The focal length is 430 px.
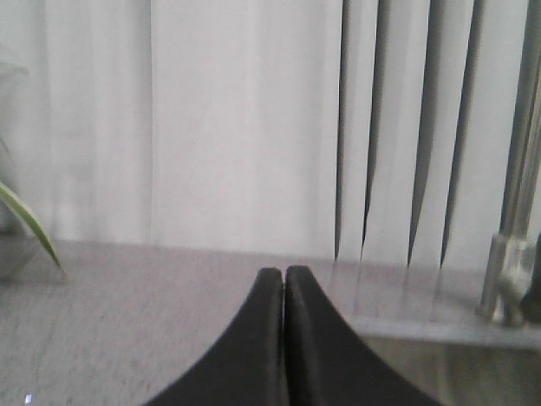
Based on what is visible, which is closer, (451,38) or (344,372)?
(344,372)

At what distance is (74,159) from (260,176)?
0.858 feet

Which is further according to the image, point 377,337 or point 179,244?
point 179,244

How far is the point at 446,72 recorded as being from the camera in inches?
22.24

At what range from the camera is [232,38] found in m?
0.56

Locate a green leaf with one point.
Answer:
[27, 223]

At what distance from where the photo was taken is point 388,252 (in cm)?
62.4

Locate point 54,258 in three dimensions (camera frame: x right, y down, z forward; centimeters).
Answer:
(-23.1, 5.9, 45.7)

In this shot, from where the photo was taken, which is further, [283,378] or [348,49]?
[348,49]

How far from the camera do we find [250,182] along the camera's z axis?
23.83 inches

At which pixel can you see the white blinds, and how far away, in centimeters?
[234, 123], 58.6 centimeters

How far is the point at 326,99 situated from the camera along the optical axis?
0.58 metres

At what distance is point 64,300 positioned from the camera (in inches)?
17.52

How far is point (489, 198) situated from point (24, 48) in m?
0.67

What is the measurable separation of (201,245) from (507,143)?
444 millimetres

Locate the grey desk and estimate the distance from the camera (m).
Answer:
(120, 297), 0.462 m

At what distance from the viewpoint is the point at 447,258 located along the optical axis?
62.9 cm

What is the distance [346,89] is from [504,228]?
0.837 ft

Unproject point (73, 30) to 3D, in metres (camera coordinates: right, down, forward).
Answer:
(-0.261, -0.228, 0.554)

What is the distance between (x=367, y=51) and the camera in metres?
0.56
